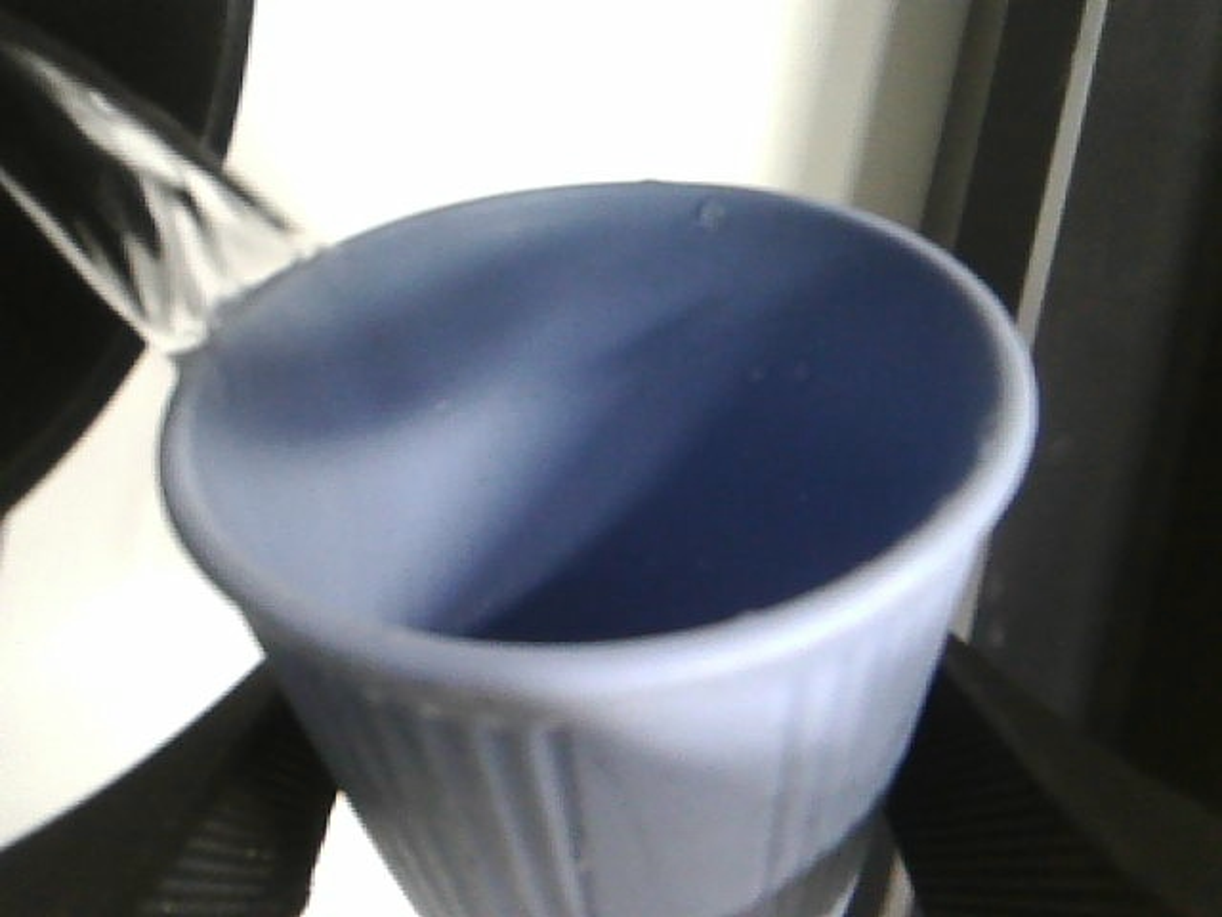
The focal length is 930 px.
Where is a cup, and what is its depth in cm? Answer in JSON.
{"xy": [592, 497], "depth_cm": 15.1}
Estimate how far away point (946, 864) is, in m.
0.10
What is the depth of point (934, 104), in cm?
33.1
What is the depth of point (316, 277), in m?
0.11
